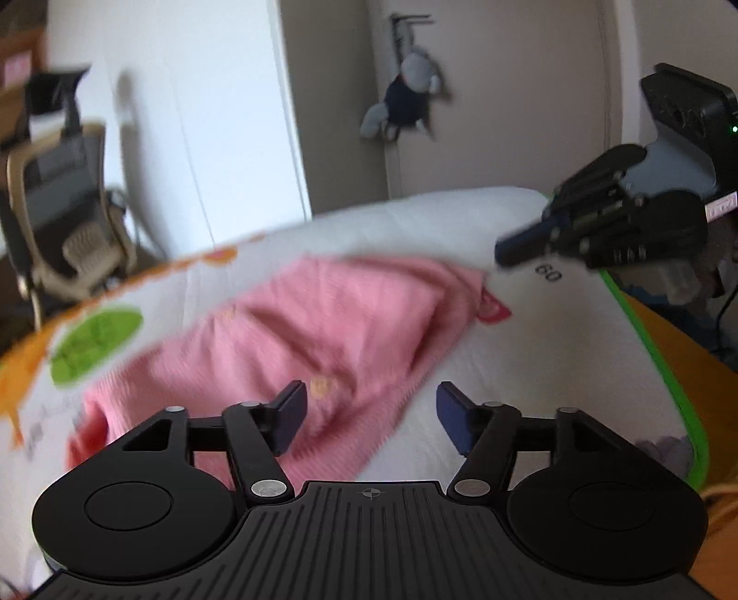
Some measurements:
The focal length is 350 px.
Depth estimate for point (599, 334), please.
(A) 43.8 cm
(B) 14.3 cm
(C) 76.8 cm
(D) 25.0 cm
(D)
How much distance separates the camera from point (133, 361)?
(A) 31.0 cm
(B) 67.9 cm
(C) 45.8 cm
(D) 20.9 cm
(D)
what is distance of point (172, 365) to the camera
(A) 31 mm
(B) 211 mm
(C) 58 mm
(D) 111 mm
(B)
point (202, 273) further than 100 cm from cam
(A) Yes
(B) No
(B)
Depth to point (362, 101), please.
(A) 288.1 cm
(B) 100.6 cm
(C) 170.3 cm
(B)
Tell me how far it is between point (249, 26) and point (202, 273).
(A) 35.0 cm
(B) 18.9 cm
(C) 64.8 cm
(C)
